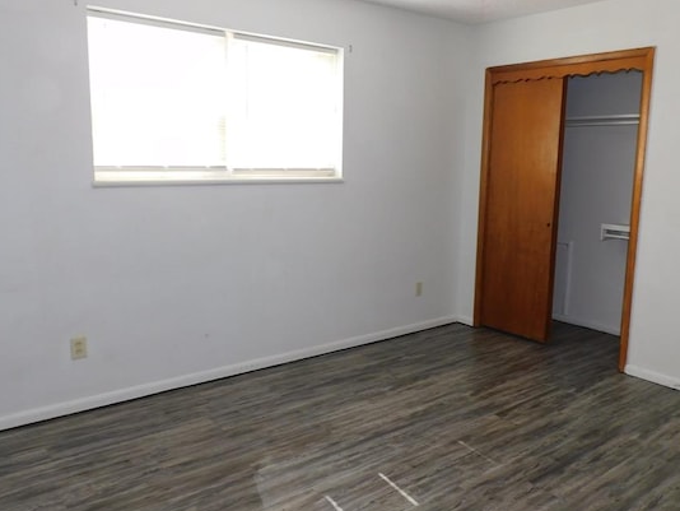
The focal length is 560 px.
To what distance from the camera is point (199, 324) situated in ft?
11.4

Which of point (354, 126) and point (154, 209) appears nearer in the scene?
point (154, 209)

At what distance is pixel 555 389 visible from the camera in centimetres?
349

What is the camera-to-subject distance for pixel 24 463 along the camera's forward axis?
263 centimetres

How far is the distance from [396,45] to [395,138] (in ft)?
2.20

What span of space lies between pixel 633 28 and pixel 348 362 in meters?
2.90

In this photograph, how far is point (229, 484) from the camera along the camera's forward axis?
8.13 ft

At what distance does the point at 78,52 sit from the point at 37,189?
0.72 m

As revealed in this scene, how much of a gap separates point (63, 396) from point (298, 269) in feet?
5.13

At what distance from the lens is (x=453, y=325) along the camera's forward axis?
4798mm

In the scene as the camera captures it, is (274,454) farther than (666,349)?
No

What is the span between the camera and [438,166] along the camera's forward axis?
4528 mm

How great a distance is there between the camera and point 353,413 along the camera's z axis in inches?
124

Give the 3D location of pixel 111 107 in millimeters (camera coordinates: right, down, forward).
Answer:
(-1229, -797, 3081)

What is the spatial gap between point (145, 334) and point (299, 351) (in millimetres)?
1085

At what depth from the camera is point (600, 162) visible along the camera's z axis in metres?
4.58

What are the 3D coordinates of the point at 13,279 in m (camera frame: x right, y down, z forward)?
(-1.60, 0.12, 2.85)

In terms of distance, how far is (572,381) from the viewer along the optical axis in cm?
361

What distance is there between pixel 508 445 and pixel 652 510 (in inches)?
27.1

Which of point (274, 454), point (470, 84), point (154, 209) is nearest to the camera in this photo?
point (274, 454)

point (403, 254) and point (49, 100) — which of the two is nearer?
point (49, 100)

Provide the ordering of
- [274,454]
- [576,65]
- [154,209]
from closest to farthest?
1. [274,454]
2. [154,209]
3. [576,65]

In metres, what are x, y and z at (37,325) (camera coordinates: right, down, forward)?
(-1.53, 0.35, 2.95)
